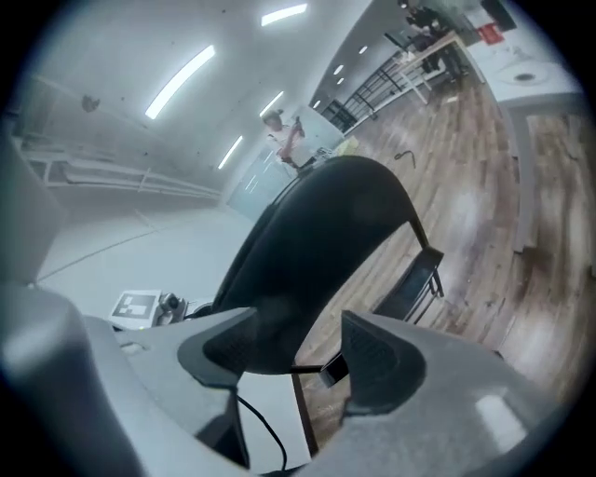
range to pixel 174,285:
1.02m.
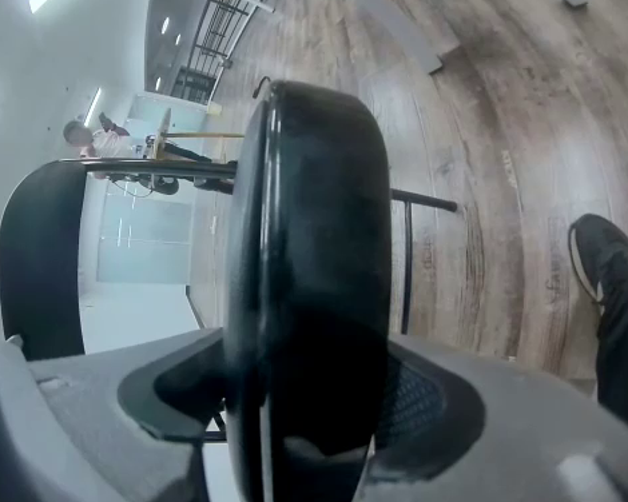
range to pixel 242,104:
1.89m.
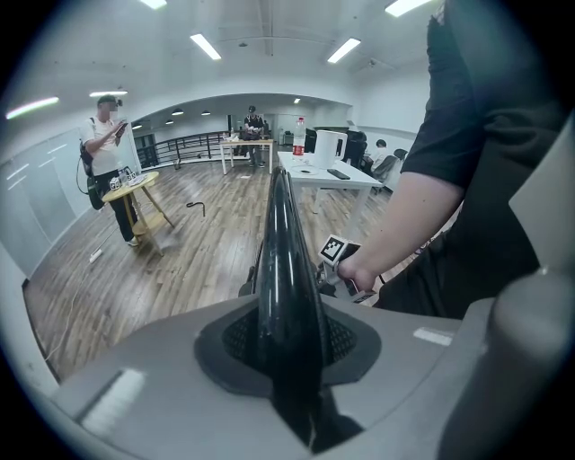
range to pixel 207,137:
3.56m.
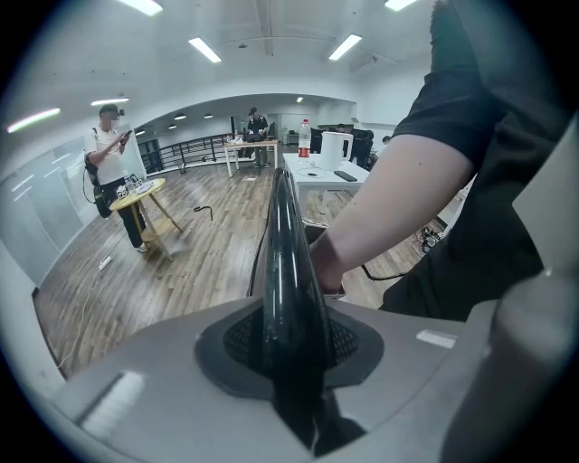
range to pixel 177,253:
1.23m.
